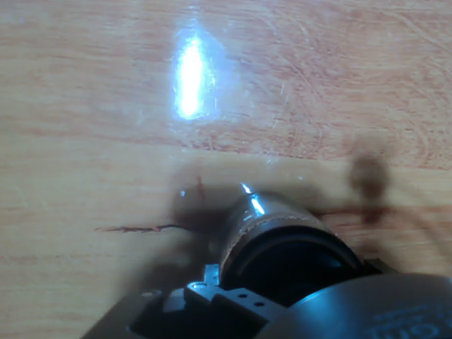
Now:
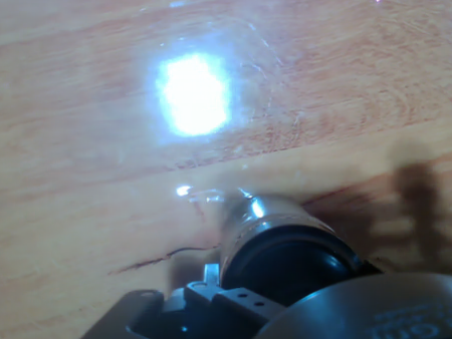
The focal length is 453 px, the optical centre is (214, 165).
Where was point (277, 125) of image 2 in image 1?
[300, 133]
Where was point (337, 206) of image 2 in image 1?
[334, 226]
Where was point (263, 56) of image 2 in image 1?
[306, 62]
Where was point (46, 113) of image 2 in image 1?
[79, 55]
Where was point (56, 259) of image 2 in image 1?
[47, 201]
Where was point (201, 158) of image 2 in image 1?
[218, 143]
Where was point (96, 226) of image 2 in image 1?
[96, 179]
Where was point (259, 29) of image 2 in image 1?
[310, 35]
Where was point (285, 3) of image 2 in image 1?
[342, 18]
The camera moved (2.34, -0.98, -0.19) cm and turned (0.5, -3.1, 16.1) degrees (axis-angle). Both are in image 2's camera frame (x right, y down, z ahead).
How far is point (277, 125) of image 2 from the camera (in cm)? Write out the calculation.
In image 1: (300, 133)
Lens distortion: small
Without the rotation = (300, 133) rotated by (-0.5, 3.1, -16.1) degrees = (313, 110)
Disparity in x = 313 - 277 = 36 px
Pixels from centre = 313 - 214 = 99 px
Depth = (focal length · move right - pixels from centre · move ahead) / disparity = (453 · 2.34 - 99 · (-0.19)) / 36 = (1060.02 - (-18.81)) / 36 = 1078.83 / 36 = 30.0 cm
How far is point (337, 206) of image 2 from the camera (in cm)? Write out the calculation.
In image 1: (334, 226)
Lens distortion: small
Without the rotation = (334, 226) rotated by (-0.5, 3.1, -16.1) degrees = (374, 191)
Disparity in x = 374 - 337 = 37 px
Pixels from centre = 374 - 214 = 160 px
Depth = (focal length · move right - pixels from centre · move ahead) / disparity = (453 · 2.34 - 160 · (-0.19)) / 37 = (1060.02 - (-30.4)) / 37 = 1090.42 / 37 = 29.5 cm
